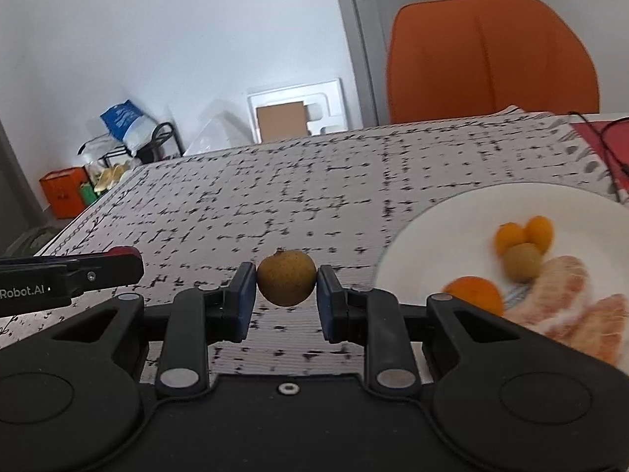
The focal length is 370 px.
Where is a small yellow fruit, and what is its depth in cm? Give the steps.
Location: (288, 273)
Endpoints: (283, 306), (288, 250)
Size in pixels = sqrt((288 - 283)^2 + (306 - 250)^2) = 56 px
Actual size: about 2.1 cm
Distance from the camera = focal length * actual size / size in pixels = 370 * 2.1 / 56 = 13.9 cm
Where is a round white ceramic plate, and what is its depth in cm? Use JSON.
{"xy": [447, 244], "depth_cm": 23.9}
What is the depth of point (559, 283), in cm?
17.3
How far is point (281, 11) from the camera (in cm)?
156.4
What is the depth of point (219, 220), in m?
0.38
